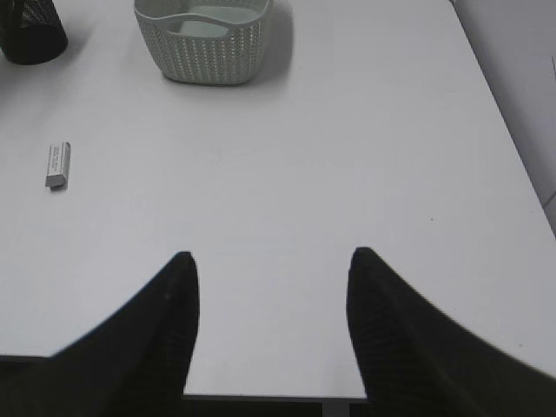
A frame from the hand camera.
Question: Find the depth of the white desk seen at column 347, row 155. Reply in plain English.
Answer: The white desk seen at column 347, row 155 sits 45.0cm from the camera.

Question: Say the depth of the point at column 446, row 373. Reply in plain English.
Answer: The point at column 446, row 373 lies at roughly 6.5cm from the camera.

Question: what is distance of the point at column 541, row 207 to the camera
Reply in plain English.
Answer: The point at column 541, row 207 is at a depth of 43.0cm.

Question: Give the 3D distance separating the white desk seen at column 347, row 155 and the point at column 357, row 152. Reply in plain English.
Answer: The actual distance between the white desk seen at column 347, row 155 and the point at column 357, row 152 is close to 1.2cm.

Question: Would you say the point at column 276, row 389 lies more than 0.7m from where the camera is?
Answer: No.

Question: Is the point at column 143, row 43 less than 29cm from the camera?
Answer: No.

